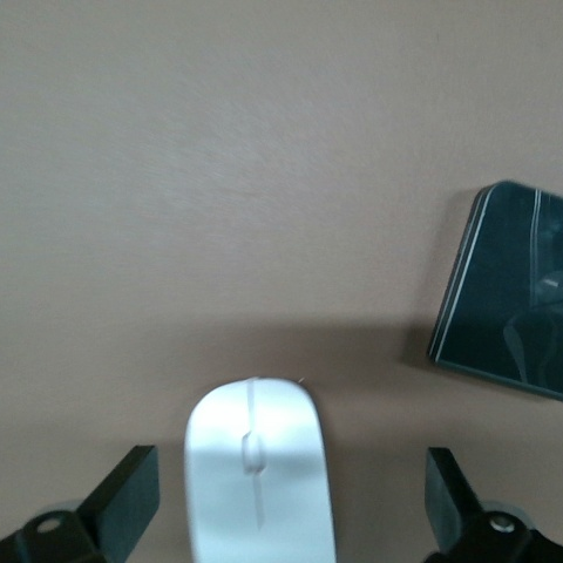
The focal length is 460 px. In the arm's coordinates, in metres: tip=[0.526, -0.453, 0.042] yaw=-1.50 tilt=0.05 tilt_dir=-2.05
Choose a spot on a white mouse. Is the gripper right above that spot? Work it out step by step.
White mouse: pixel (256, 477)
Going straight down, the gripper lands at: (294, 421)
Gap right in the image: about -0.017 m
Gap up in the image: about -0.021 m
Image right, in the arm's axes = (cos(yaw), sin(yaw)) = (cos(-1.50), sin(-1.50)) = (0.071, -0.997)
Image up, in the arm's axes = (-sin(yaw), cos(yaw)) = (0.997, 0.071)
Move = gap right * image right + gap up * image up = -0.017 * (0.071, -0.997) + (-0.021) * (0.997, 0.071) = (-0.022, 0.015) m
Target = tip + move = (0.526, -0.453) + (-0.022, 0.015) = (0.504, -0.438) m
Length of the move = sqrt((-0.022)^2 + 0.015^2) = 0.027 m
Lined up (within 0.02 m)? 0.027 >= 0.02, so no
